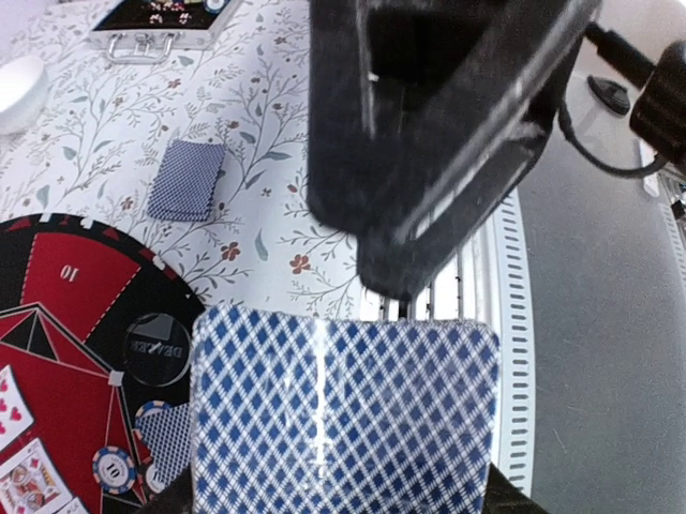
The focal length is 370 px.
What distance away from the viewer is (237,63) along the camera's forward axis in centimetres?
42.1

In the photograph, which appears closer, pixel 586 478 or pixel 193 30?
pixel 586 478

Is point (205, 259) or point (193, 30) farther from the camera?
point (193, 30)

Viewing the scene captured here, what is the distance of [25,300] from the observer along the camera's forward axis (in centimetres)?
25.7

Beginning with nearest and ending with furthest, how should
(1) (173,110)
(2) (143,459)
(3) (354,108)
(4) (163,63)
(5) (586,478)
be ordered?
(3) (354,108) → (2) (143,459) → (5) (586,478) → (1) (173,110) → (4) (163,63)

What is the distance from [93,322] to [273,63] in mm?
371

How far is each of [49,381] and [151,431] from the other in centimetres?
11.0

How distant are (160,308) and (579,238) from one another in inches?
18.04

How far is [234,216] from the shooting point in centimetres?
32.9

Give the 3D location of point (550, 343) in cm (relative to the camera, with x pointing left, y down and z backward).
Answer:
(-21.1, 9.1, -31.7)

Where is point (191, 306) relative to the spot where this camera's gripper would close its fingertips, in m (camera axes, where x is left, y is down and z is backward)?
(0.124, -0.006, -0.192)

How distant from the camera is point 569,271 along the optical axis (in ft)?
1.172

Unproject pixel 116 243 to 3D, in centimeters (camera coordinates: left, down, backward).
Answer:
(20.8, -0.8, -29.7)

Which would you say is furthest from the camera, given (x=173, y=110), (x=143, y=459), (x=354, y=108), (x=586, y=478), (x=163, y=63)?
(x=163, y=63)

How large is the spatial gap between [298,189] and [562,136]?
40.2 centimetres

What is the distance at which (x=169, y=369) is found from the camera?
0.257 metres

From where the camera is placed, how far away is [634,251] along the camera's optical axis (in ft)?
1.282

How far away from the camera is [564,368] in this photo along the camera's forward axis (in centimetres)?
30.8

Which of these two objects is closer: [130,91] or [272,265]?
[272,265]

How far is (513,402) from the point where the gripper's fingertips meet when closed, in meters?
0.265

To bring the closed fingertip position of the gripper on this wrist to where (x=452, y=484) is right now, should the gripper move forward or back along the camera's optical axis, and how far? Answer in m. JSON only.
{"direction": "back", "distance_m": 0.038}

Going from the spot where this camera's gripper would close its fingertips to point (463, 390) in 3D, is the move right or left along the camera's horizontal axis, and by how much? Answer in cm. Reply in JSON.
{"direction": "right", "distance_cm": 2.2}

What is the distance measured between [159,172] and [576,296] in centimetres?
46.0

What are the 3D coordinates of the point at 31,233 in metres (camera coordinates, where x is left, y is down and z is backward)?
(0.318, -0.019, -0.285)

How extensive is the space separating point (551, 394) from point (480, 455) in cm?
31.4

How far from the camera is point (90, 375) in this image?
0.806 feet

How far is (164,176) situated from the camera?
32.9 centimetres
